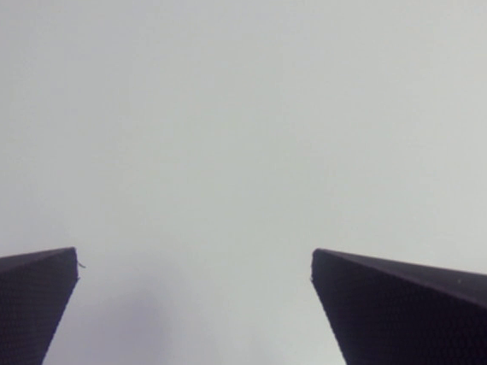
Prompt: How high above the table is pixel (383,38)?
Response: 0 millimeters

